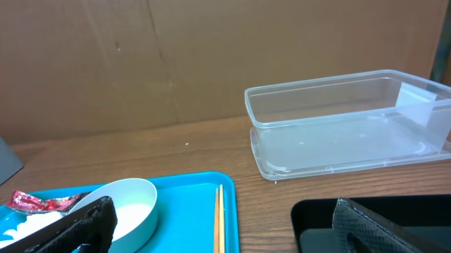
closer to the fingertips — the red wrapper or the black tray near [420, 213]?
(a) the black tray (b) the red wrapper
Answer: a
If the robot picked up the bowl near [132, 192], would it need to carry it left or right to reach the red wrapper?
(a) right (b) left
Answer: b
